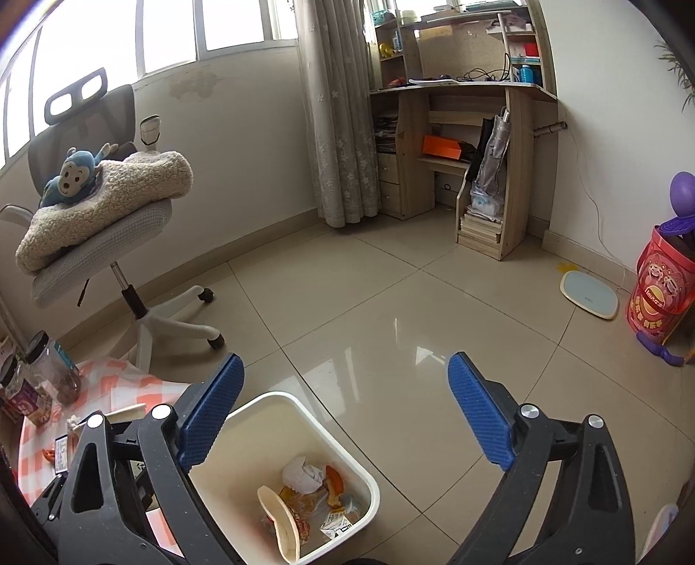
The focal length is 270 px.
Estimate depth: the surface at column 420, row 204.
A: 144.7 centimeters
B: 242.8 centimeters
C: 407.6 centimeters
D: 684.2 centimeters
A
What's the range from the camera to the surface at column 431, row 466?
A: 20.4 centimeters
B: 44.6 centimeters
B
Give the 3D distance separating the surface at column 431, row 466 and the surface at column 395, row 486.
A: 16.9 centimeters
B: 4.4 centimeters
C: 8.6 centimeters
C
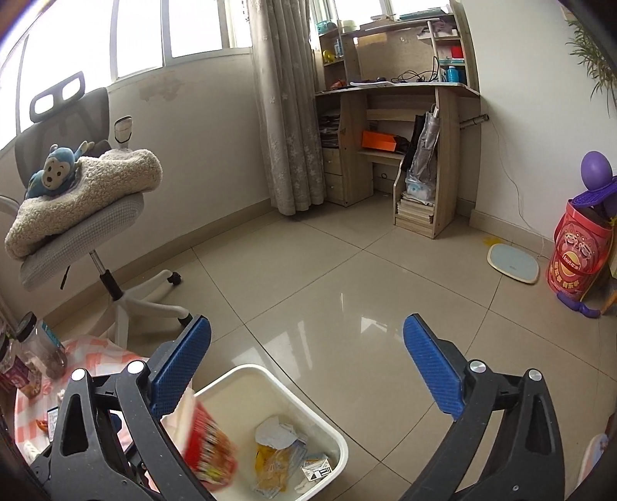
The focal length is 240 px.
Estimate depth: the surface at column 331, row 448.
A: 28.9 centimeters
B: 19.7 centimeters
A
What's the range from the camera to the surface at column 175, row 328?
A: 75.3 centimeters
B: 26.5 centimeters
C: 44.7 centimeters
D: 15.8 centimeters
A
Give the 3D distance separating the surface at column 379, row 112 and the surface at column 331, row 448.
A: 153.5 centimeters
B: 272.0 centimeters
A
